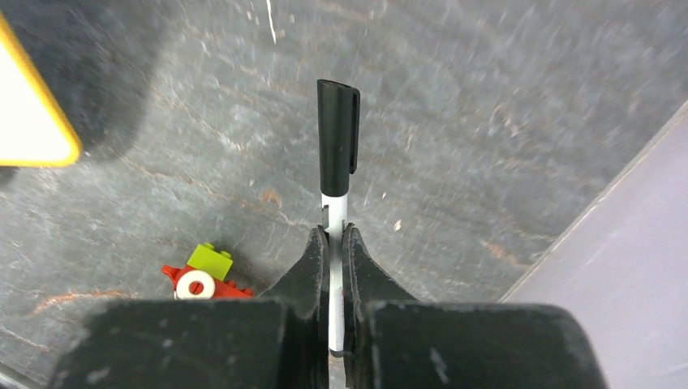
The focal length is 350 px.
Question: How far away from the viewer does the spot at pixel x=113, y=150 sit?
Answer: 28.8 cm

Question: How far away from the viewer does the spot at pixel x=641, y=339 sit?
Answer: 28.5 cm

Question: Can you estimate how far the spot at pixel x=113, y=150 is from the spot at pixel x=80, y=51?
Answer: 7.8 cm

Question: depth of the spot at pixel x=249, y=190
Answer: 31.4 cm

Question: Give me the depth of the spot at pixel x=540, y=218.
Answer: 37.2 cm

